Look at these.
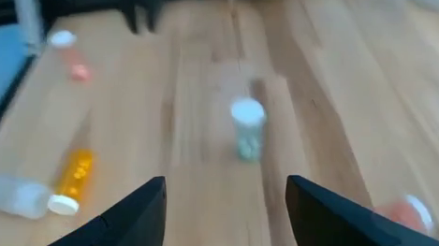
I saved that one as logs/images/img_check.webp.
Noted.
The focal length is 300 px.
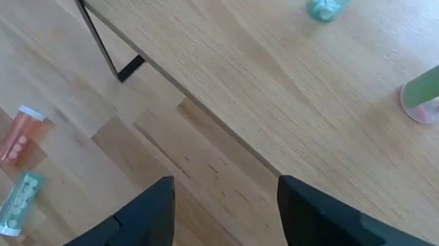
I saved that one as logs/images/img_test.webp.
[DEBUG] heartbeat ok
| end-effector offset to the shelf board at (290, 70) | 5.1 cm right, 2.5 cm up, 11.9 cm forward |
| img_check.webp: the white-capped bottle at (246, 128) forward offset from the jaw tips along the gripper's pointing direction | 14.8 cm |
